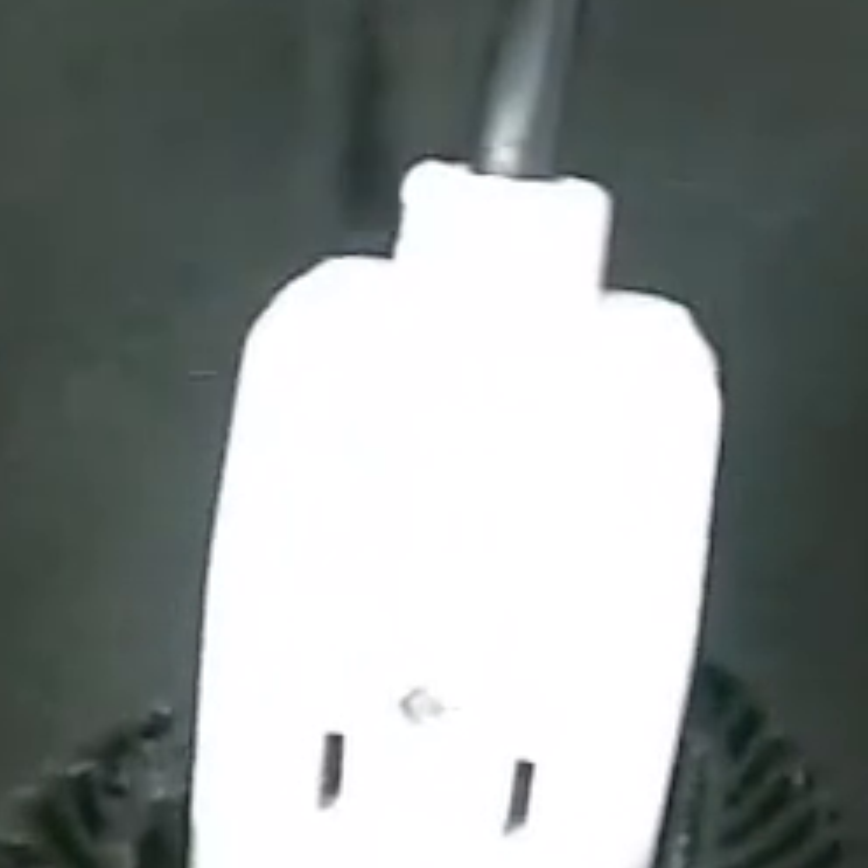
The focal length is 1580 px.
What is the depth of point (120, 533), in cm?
20.6
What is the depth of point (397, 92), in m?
0.203
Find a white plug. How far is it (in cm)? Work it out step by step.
Pixel: (474, 435)
Endpoints: (212, 576), (695, 636)
Apparent size = √((695 − 212)² + (636 − 576)²) = 487 px
Physical size ≈ 3.7 cm
Distance = focal length × physical size ÷ apparent size = 1580 × 3.7 ÷ 487 = 12.0 cm
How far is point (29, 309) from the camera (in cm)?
20.4
